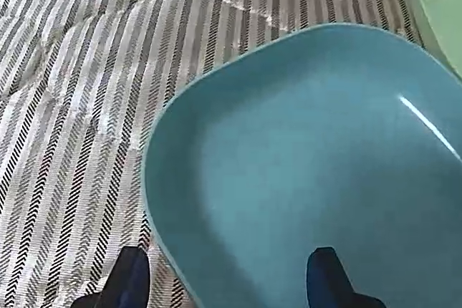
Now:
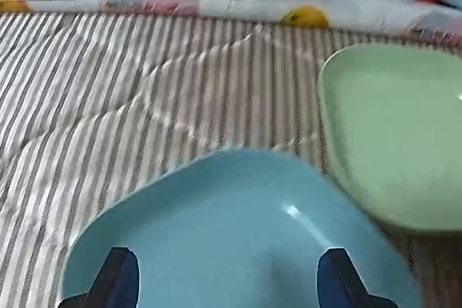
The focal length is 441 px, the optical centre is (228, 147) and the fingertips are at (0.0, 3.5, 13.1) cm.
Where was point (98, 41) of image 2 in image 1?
out of view
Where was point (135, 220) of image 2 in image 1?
[217, 107]
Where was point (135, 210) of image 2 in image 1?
[216, 95]
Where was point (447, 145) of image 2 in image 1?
out of view
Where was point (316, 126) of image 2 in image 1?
[402, 25]
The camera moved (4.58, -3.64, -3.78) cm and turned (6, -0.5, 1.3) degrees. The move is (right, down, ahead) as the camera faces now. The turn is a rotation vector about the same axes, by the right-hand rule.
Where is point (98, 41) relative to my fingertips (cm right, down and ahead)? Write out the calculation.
Same point in image 1: out of view, so can't triangulate
Estimated depth ~ 32.4 cm
Right of the camera ~ -10.0 cm
Down from the camera ~ -8.2 cm
From the fingertips = (right, down, depth) - fingertips = (-10.0, -8.2, 32.4) - (0.0, 3.5, 13.1) = (-10.0, -11.7, 19.3) cm
Would the fingertips close on that exact spot? no
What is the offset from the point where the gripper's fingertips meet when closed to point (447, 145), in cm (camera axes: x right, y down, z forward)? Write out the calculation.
Same point in image 1: out of view, so can't triangulate
Estimated depth ~ 27.7 cm
Right of the camera ~ 15.1 cm
Down from the camera ~ -0.2 cm
From the fingertips = (right, down, depth) - fingertips = (15.1, -0.2, 27.7) - (0.0, 3.5, 13.1) = (15.1, -3.7, 14.6) cm
Would the fingertips close on that exact spot? no
